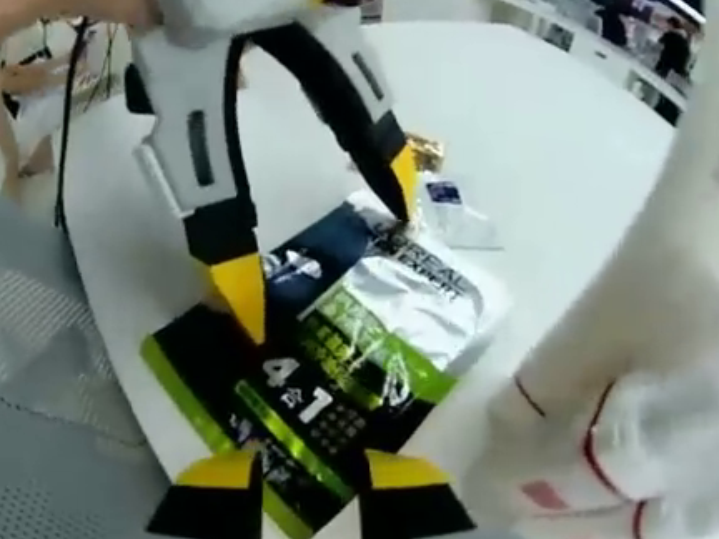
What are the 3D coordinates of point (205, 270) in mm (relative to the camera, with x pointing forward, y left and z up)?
(118, 55, 0)

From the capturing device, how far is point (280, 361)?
0.15 m

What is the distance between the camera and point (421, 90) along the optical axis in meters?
0.34

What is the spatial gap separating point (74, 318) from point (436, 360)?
0.20 meters

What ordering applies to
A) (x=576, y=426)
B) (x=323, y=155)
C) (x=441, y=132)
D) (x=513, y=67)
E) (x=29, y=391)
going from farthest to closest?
(x=513, y=67) → (x=441, y=132) → (x=323, y=155) → (x=29, y=391) → (x=576, y=426)

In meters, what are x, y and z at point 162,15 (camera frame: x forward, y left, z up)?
(0.074, 0.056, 0.081)

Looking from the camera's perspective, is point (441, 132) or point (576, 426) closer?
point (576, 426)

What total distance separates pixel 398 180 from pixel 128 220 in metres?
0.17

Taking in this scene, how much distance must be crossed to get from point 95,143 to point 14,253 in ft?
0.45

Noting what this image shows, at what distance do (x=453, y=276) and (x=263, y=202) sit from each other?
0.12m

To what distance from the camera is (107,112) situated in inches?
11.52

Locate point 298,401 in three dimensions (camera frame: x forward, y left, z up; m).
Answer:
(0.137, 0.025, -0.055)

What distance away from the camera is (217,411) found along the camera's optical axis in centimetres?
13.0

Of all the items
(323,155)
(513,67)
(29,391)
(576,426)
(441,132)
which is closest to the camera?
(576,426)

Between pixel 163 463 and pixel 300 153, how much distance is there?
21.6 cm

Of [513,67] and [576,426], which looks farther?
[513,67]

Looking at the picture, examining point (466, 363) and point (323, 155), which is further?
point (323, 155)

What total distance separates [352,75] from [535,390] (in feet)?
0.48

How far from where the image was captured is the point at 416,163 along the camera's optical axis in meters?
0.25

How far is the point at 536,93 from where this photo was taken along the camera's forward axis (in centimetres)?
40.7

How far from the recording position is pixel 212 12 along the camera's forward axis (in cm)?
6.8

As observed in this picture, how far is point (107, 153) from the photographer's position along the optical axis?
0.24m

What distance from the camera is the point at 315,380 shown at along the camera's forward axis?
0.471ft
